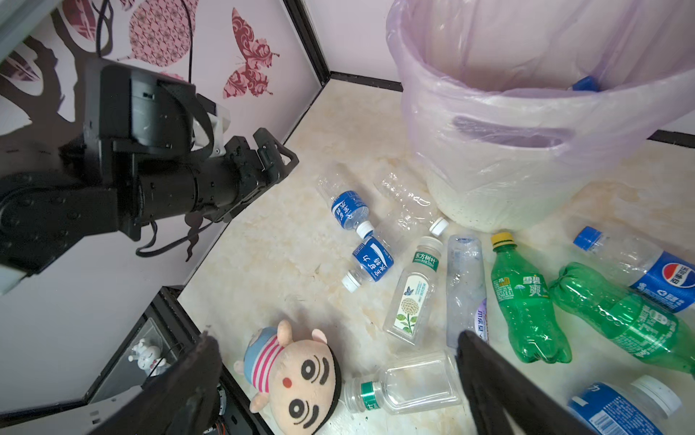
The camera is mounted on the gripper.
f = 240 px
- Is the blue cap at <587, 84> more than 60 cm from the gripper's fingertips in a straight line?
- No.
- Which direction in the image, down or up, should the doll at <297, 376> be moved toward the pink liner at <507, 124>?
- Up.
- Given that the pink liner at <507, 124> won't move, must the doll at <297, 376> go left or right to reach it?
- Right.
